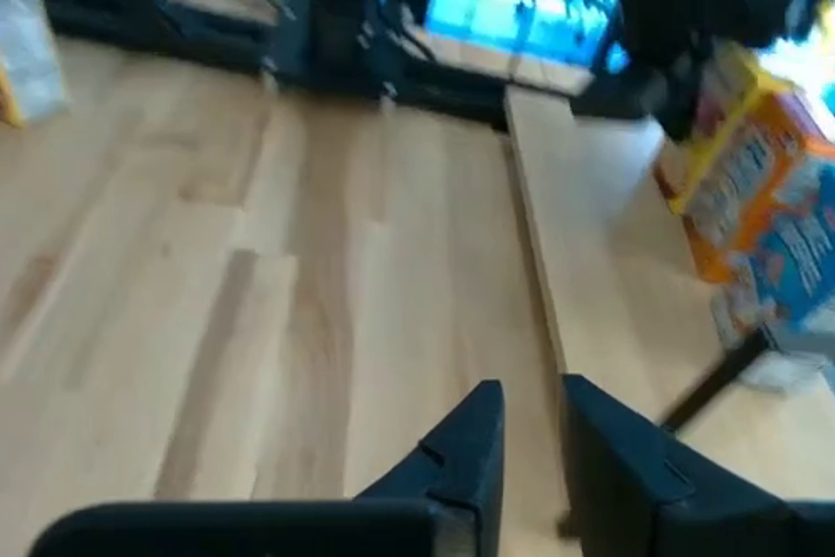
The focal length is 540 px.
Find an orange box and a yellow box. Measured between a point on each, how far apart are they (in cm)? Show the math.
Orange box: pixel (790, 141), depth ≈ 33.5 cm
Yellow box: pixel (735, 81), depth ≈ 38.7 cm
Gap in the image plane ≈ 6.0 cm
Depth gap = 38.7 - 33.5 = 5.2 cm
Straight-line distance = sqrt(gap in the image plane^2 + depth gap^2) = sqrt(6.0^2 + 5.2^2) = 7.9 cm
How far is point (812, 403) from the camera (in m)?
0.352
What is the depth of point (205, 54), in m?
0.479
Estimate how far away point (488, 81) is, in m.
0.568
